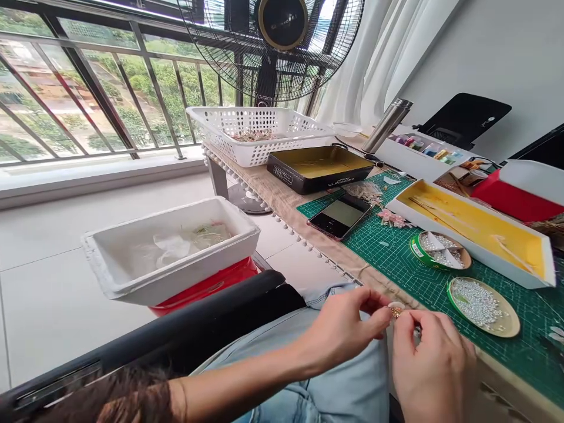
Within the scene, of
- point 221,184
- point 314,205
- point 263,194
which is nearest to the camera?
point 314,205

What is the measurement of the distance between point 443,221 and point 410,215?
0.117 meters

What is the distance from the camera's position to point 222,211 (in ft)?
1.764

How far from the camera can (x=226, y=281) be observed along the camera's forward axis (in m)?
0.564

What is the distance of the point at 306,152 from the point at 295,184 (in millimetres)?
255

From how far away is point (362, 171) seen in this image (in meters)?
0.499

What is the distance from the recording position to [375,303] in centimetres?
25.0

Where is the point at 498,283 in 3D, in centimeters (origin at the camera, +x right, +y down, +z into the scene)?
(40.6, 18.0, 31.7)

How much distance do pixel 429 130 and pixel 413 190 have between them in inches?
71.37

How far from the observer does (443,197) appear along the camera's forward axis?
0.503 metres

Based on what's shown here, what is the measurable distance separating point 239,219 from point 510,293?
22.83 inches

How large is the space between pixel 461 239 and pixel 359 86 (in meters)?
1.925

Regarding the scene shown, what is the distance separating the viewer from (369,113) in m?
1.742

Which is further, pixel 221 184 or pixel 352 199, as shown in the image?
pixel 221 184

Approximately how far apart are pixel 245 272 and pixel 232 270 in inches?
2.73

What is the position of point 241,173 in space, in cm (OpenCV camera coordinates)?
(-9.8, -12.5, 47.0)

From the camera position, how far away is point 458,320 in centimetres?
25.4

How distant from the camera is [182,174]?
158.9 cm

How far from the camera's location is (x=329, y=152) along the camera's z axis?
2.028 feet

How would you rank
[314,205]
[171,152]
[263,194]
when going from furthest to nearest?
[171,152], [263,194], [314,205]

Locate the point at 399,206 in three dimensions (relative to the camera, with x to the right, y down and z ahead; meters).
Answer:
(0.269, -0.015, 0.404)

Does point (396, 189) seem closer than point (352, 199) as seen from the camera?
No

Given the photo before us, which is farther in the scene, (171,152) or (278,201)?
(171,152)
